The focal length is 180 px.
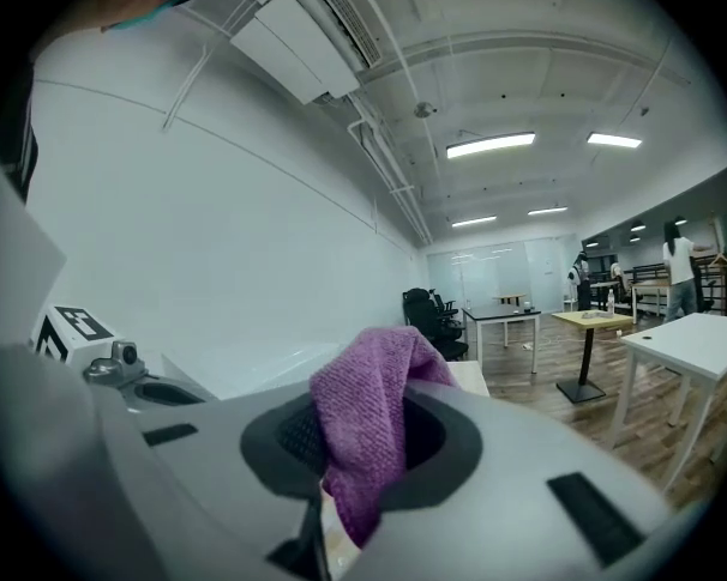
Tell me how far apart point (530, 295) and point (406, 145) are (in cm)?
489.2

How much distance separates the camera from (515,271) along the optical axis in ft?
13.759

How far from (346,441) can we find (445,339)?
2412 mm

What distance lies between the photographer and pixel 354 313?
1.918 meters

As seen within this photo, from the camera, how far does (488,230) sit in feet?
14.821

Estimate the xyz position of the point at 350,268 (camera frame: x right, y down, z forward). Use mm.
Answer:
(-137, -234, 1944)

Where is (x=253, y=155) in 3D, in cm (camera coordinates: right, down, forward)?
(-74.0, -91.2, 93.2)

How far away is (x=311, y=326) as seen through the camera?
1.330 meters

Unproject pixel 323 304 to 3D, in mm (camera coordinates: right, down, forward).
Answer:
(-335, 120, 1483)

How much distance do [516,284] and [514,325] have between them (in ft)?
4.359

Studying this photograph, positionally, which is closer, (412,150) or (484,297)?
(412,150)

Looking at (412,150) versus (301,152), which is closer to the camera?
(301,152)

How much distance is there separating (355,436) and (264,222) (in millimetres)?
1267

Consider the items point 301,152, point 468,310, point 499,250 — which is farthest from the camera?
point 499,250

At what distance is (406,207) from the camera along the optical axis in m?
3.111

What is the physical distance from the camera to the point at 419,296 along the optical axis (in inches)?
91.43

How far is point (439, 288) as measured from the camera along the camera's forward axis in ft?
17.878

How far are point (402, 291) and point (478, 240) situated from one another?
3183 millimetres

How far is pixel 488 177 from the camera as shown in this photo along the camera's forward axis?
10.917ft

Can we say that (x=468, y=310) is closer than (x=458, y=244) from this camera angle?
Yes

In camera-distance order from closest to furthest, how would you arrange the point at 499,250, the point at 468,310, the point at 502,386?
the point at 502,386 → the point at 468,310 → the point at 499,250

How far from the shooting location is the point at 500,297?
14.028 ft

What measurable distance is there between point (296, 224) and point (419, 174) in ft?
10.884
